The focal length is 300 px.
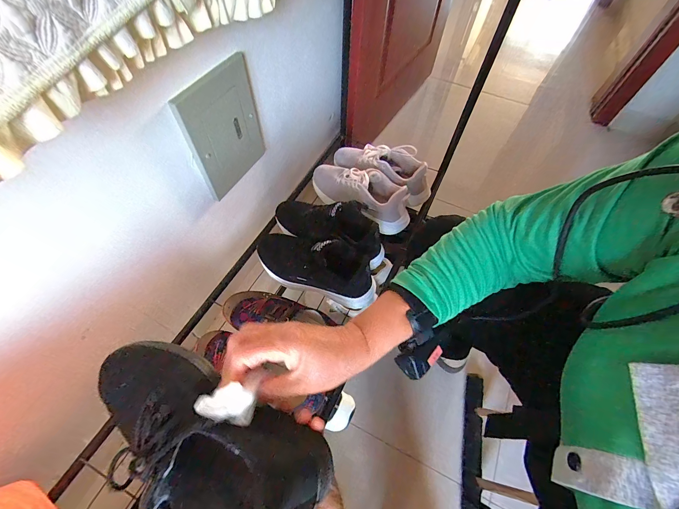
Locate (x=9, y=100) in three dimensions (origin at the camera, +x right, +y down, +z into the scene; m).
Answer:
(-0.244, -0.114, 0.224)

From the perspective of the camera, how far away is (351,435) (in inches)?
28.00

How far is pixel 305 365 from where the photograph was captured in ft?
0.926

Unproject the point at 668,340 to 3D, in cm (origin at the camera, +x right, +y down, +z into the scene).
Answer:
(20.9, 5.4, 19.2)

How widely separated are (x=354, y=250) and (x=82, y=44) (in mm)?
424

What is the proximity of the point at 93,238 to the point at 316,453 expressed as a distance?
1.604ft

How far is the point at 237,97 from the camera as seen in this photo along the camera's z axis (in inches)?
23.11

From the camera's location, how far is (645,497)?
0.608 feet

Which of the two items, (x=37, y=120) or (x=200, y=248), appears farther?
(x=200, y=248)

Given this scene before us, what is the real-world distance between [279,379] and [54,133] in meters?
0.288

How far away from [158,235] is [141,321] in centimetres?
17.4

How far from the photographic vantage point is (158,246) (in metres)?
0.599

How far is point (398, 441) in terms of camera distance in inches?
27.97

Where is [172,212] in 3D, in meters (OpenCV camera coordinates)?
(-0.326, -0.081, 0.589)

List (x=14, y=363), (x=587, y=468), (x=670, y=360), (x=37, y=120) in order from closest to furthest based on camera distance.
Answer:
(x=670, y=360)
(x=587, y=468)
(x=37, y=120)
(x=14, y=363)

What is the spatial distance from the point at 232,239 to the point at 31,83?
0.560 meters

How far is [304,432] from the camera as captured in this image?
0.931 ft

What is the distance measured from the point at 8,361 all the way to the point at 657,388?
2.301ft

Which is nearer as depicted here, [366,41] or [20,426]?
[20,426]

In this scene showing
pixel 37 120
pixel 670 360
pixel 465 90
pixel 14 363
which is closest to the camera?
pixel 670 360

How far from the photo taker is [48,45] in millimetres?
239

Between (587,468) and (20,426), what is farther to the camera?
(20,426)

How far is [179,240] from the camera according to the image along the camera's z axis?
2.083ft
